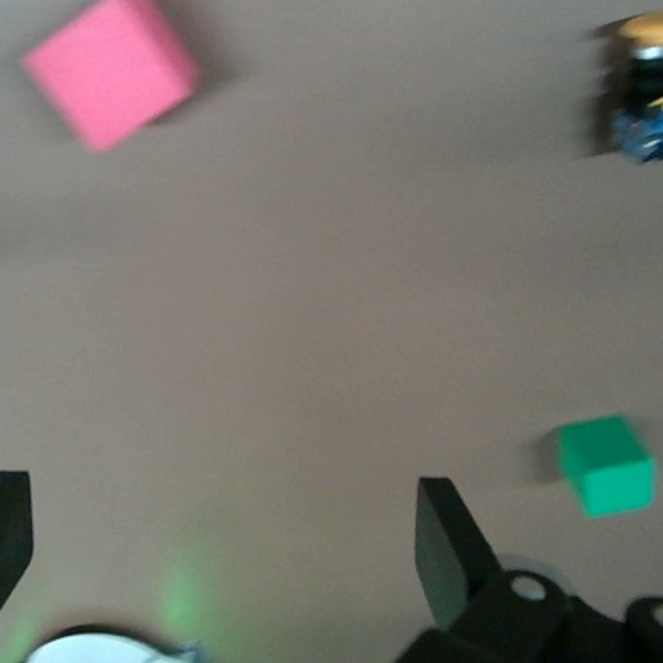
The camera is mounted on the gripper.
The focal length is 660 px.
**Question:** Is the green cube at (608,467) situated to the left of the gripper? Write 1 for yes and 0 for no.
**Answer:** 0

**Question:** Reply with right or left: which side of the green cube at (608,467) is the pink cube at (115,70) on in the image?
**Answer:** left

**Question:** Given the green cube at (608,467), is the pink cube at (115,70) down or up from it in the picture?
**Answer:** up

